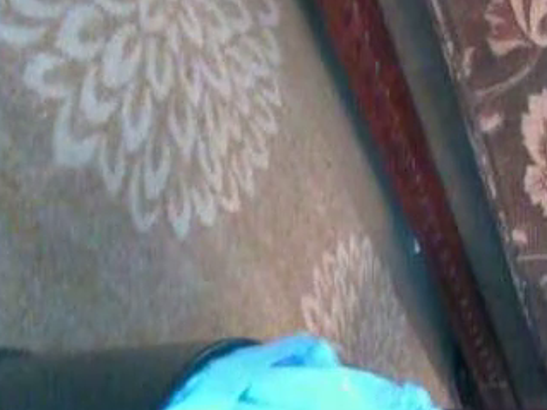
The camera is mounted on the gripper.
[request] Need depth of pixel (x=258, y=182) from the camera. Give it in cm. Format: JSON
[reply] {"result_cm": 79.9}
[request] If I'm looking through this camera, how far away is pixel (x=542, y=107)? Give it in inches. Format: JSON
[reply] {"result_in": 27.9}
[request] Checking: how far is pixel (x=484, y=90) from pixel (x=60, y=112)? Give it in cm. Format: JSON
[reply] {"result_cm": 49.5}
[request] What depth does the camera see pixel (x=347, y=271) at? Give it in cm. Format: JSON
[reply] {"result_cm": 97.4}
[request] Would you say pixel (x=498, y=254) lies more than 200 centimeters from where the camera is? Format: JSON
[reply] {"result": false}
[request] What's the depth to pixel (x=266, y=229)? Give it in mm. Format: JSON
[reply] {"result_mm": 805}
